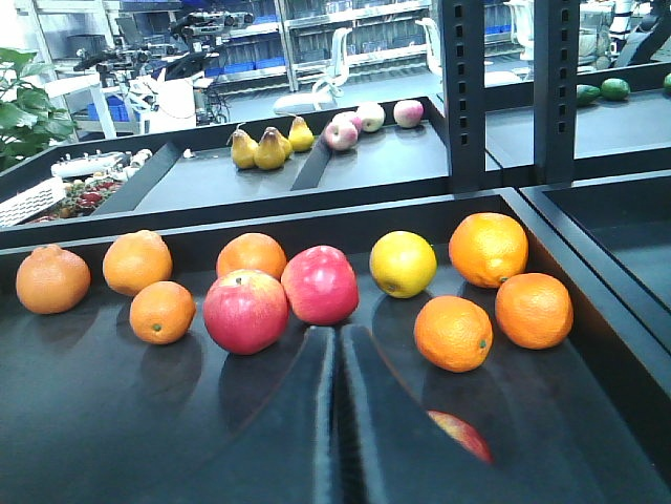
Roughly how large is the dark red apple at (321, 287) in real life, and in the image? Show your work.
True size ≈ 9.2 cm
Opposite edges: (306, 249), (336, 323)
Apparent size = √((336 − 306)² + (323 − 249)²) = 80 px
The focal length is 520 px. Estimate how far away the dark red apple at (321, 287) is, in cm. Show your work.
Distance from the camera = focal length × true size / apparent size = 520 × 9.2 / 80 = 59.8 cm
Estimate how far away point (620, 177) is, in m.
0.742
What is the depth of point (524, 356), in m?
0.525
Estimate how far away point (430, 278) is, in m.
0.643
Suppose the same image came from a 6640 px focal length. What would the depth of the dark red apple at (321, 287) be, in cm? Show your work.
Distance from the camera = focal length × true size / apparent size = 6640 × 9.2 / 80 = 763.6 cm
